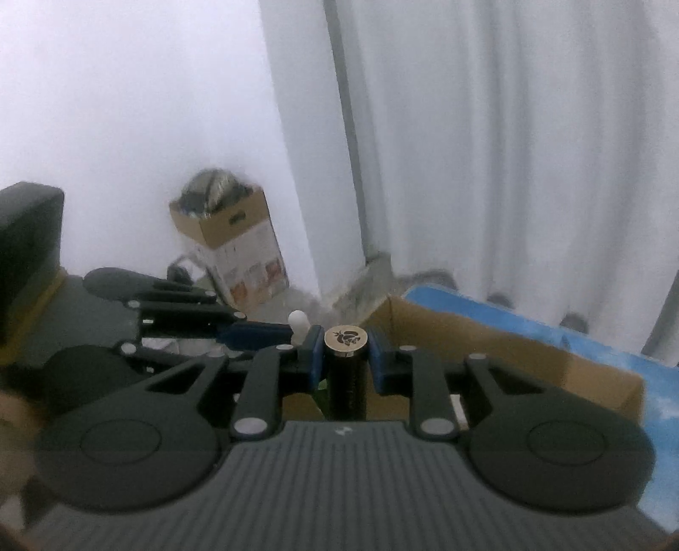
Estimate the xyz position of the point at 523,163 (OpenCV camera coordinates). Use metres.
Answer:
(0.560, -0.296, 0.815)

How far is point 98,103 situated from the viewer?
94.7 cm

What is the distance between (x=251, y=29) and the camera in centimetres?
82.3

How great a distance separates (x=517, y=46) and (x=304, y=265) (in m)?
1.138

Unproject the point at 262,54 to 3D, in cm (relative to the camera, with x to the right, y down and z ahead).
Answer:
(-25.7, -68.2, 85.8)

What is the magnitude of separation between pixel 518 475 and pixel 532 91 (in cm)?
96.3

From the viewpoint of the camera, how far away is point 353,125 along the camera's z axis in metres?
1.191

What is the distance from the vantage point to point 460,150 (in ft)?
3.100

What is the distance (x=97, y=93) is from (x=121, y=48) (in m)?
0.232

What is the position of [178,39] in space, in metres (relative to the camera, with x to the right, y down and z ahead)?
(-0.766, -1.044, 1.061)

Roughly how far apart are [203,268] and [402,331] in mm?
1186

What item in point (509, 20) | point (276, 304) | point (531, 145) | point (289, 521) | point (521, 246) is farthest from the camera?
point (276, 304)

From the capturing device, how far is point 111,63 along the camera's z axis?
90.9 centimetres

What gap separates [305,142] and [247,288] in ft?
2.234

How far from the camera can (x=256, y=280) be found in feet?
4.523

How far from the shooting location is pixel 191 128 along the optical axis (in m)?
1.306

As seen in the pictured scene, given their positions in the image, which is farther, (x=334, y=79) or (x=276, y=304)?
(x=276, y=304)

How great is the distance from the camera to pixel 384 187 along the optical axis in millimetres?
1249

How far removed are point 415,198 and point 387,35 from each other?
629mm

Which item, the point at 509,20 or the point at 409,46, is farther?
the point at 409,46

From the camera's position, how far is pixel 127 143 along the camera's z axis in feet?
3.660

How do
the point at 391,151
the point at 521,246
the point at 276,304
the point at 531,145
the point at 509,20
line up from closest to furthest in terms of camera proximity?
the point at 509,20
the point at 531,145
the point at 521,246
the point at 391,151
the point at 276,304
